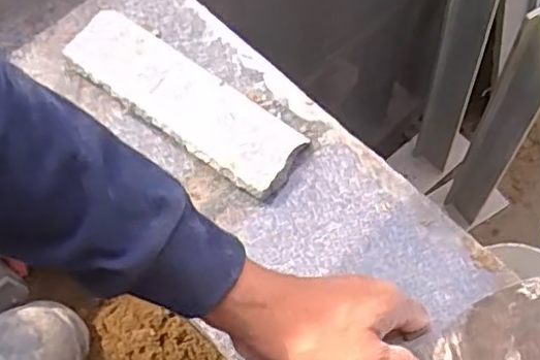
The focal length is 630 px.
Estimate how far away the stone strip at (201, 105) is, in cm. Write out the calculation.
Opposite edges: (80, 31), (289, 173)
Actual span ~ 22.8 cm
Span in the image = sqrt((289 - 80)**2 + (173 - 31)**2) = 253 px
Distance = focal length * actual span / span in the image = 630 * 22.8 / 253 = 56.8 cm
